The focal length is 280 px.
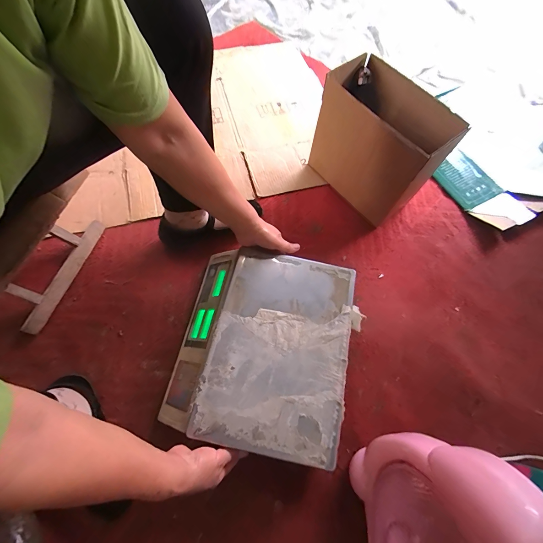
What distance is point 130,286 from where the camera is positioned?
607 millimetres

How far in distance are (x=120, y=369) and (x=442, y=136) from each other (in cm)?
78.1

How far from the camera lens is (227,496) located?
47.0cm

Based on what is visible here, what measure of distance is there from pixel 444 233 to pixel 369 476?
575mm

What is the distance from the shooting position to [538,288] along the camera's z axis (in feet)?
2.21

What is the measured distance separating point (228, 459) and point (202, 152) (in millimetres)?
438

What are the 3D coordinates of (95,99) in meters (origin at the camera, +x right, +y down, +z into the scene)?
(-0.166, -0.163, 0.262)

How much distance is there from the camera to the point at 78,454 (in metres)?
0.26

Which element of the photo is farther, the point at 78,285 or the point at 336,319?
the point at 78,285

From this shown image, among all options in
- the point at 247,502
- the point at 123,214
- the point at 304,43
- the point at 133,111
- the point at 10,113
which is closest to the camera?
the point at 10,113

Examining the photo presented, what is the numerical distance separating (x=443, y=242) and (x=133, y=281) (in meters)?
0.75

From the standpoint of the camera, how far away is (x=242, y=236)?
495 millimetres

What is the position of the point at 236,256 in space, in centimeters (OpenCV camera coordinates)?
(-6.9, -2.9, 54.2)

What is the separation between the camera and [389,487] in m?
0.38

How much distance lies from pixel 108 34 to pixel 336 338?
0.47m

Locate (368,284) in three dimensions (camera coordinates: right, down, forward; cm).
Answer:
(22.3, 3.0, 63.9)

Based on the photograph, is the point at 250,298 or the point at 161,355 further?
the point at 161,355

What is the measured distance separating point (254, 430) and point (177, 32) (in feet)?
1.81

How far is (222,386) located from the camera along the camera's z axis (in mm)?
439

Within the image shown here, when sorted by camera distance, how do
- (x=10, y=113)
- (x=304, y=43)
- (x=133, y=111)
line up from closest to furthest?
(x=10, y=113)
(x=133, y=111)
(x=304, y=43)

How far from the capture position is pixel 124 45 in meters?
0.24

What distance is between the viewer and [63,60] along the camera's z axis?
0.754 feet
